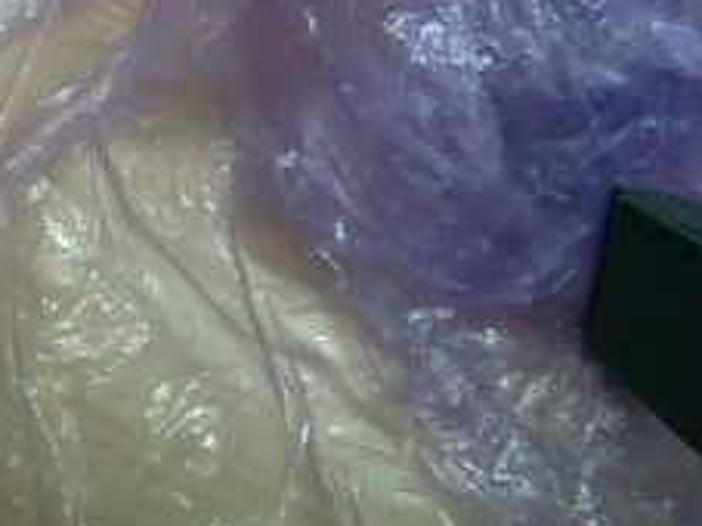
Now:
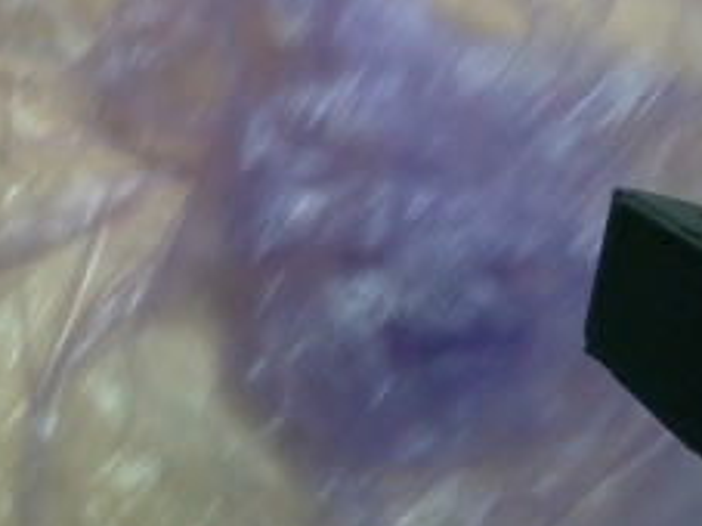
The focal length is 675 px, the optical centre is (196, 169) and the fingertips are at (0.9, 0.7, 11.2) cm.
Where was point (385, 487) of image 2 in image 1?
[468, 336]
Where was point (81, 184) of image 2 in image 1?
out of view
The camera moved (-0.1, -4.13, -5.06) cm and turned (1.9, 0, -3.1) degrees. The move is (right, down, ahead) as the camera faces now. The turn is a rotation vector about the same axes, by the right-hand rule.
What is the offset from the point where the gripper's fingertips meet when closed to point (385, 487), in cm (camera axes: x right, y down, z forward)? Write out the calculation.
Same point in image 1: (468, 336)
Lens distortion: small
Corrected for the turn = (468, 336) rotated by (-1.9, 0, 3.1) degrees = (460, 375)
Disparity in y = 375 - 487 = -112 px
Pixels from centre = 375 - 169 = 206 px
Depth = (focal length × move down - pixels from centre × move ahead) / disparity = (675 × (-4.13) - 206 × (-5.06)) / (-112) = (-2787.75 - (-1042.36)) / (-112) = -1745.39 / (-112) = 15.6 cm
Right of the camera = (x - centre x) × depth / focal length = (385 - 196) × 15.6 / 675 = 4.4 cm
Down from the camera = (y - centre y) × depth / focal length = (487 - 169) × 15.6 / 675 = 7.3 cm
Offset = (right, down, depth) - fingertips = (4.4, 7.3, 15.6) - (0.9, 0.7, 11.2) = (3.5, 6.6, 4.4) cm
Between the fingers? no
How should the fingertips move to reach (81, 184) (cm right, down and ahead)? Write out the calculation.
Same point in image 1: out of view, so can't triangulate
Depth ≈ 17.8 cm
Right of the camera = (x - centre x) × depth / focal length = (81 - 196) × 17.8 / 675 = -3.0 cm
Down from the camera = (y - centre y) × depth / focal length = (184 - 169) × 17.8 / 675 = 0.4 cm
Offset = (right, down, depth) - fingertips = (-3.0, 0.4, 17.8) - (0.9, 0.7, 11.2) = (-3.9, -0.3, 6.6) cm
Between the fingers? no
